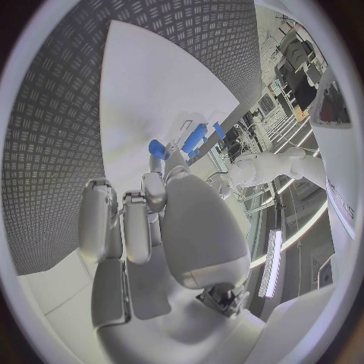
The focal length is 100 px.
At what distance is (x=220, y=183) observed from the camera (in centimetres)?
39.6

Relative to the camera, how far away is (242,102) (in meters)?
0.29

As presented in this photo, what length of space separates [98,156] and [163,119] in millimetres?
92

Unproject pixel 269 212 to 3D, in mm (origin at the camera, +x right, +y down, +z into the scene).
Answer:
(2189, 610, 1846)

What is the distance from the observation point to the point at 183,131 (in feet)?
0.54

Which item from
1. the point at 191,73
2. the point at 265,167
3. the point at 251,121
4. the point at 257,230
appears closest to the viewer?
the point at 191,73

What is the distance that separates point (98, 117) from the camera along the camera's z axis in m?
0.07

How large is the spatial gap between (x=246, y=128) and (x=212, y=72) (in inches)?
29.42

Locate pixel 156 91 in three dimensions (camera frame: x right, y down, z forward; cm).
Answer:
(-2.2, -7.1, 8.6)

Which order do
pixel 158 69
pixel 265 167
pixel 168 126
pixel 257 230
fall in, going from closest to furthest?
pixel 158 69
pixel 168 126
pixel 265 167
pixel 257 230

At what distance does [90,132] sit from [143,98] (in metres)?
0.06

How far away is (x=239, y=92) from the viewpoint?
0.676 feet

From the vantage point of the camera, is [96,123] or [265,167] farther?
[265,167]

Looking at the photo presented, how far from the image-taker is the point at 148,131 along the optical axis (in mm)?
129

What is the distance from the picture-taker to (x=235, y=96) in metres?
0.21

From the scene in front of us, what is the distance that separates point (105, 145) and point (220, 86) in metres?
0.19

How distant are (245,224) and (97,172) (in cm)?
159.5

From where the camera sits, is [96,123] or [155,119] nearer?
[96,123]

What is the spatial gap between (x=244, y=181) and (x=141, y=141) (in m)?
0.38

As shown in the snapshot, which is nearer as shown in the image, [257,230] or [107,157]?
[107,157]

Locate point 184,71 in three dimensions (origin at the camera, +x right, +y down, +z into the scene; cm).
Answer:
(0.6, -9.1, 8.3)

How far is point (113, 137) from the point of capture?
0.10m

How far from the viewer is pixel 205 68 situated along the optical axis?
0.09 meters
